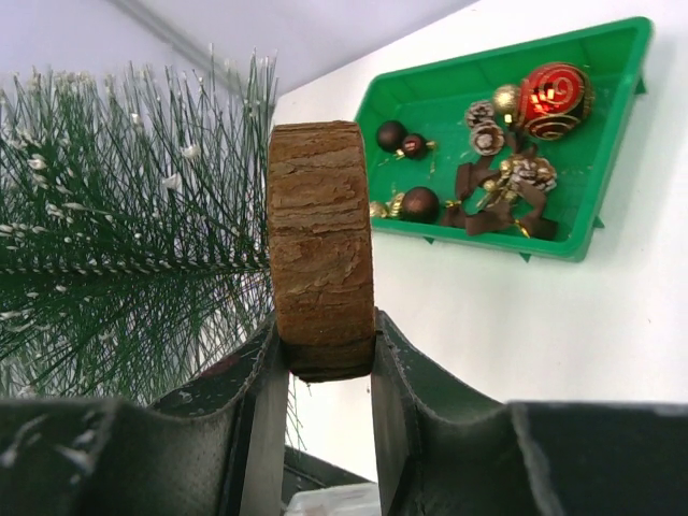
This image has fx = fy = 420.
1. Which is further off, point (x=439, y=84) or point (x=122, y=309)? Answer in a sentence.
In this photo, of point (x=439, y=84) and point (x=122, y=309), the more distant one is point (x=439, y=84).
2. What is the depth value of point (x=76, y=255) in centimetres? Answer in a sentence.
As far as I can tell, point (x=76, y=255) is 14.6 centimeters from the camera.
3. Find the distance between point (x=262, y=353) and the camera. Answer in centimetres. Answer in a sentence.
Relative to the camera, point (x=262, y=353) sits at a depth of 10.1 centimeters.
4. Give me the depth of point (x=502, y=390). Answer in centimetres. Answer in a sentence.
In this image, the depth of point (x=502, y=390) is roughly 41.2 centimeters.
